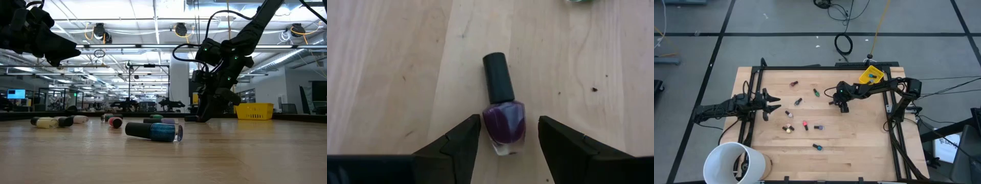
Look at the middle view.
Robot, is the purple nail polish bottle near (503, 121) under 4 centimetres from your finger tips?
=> Yes.
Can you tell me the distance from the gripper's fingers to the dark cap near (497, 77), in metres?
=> Approximately 0.031 metres.
